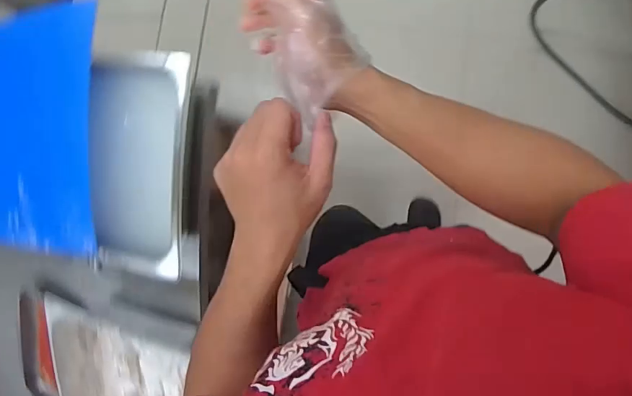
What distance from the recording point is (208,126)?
2.415 feet

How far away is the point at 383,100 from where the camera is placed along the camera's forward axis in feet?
1.215

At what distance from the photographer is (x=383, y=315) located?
33.3 cm

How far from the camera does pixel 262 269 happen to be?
1.208 ft

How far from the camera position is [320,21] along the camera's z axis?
1.131 ft

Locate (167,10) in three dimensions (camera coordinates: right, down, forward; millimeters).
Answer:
(-601, -671, 1539)

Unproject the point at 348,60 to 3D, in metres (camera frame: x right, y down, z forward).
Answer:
(0.026, -0.114, 0.360)

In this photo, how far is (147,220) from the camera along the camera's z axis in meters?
0.661

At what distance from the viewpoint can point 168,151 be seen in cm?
62.7

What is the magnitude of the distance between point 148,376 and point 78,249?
25.5 cm

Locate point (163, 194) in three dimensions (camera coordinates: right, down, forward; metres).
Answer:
(-0.225, 0.002, 0.633)

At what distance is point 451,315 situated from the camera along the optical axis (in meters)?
0.292

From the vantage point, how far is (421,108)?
36.9 centimetres
